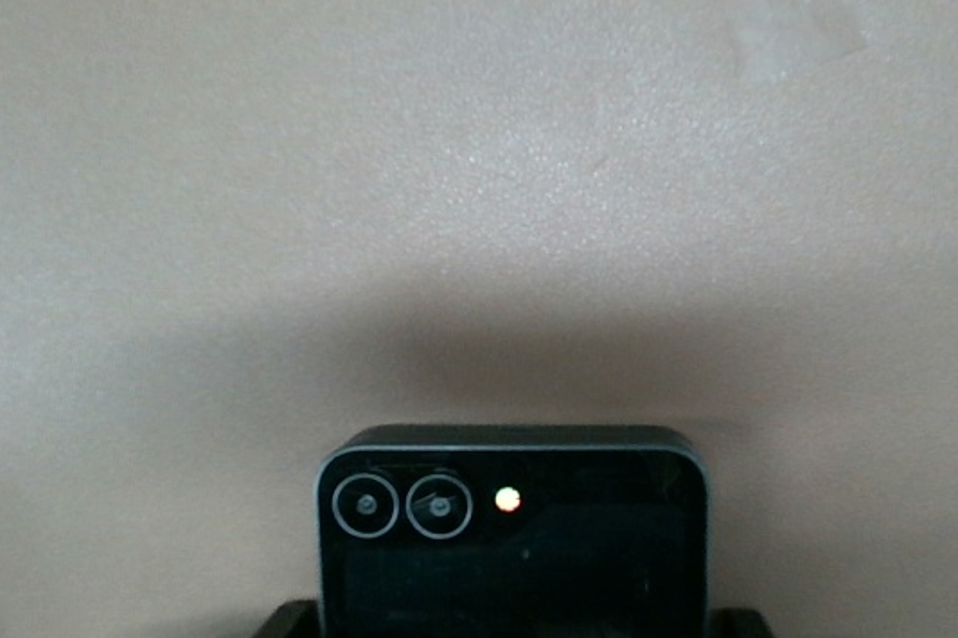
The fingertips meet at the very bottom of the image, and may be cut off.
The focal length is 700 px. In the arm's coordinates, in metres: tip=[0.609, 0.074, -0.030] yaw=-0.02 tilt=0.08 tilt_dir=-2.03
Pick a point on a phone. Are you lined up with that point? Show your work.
Phone: pixel (513, 572)
Going straight down, the gripper lands at: (519, 625)
Error right in the picture ≈ 0.002 m
Error up in the picture ≈ 0.030 m
Picture right, in the arm's axes = (cos(yaw), sin(yaw)) = (cos(-0.02), sin(-0.02)) = (1.000, -0.020)
Picture up, in the arm's axes = (-sin(yaw), cos(yaw)) = (0.020, 1.000)
Move = error right × picture right + error up × picture up = 0.002 × (1.000, -0.020) + 0.030 × (0.020, 1.000) = (0.003, 0.030) m
Target = tip + move = (0.609, 0.074) + (0.003, 0.030) = (0.612, 0.104) m
Length of the move = √(0.003² + 0.030²) = 0.030 m
Lined up (within 0.02 m)? 0.030 ≥ 0.02, so no
